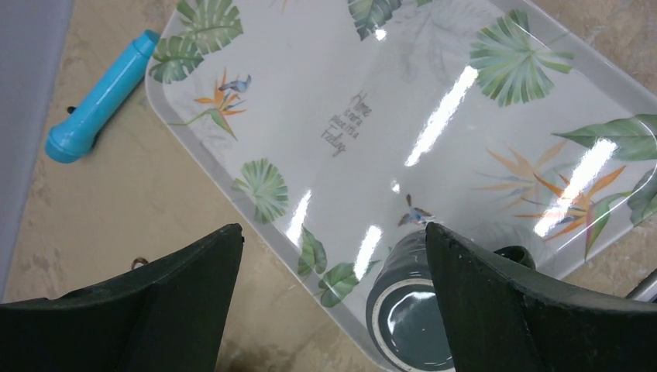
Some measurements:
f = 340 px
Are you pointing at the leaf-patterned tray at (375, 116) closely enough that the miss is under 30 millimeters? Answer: No
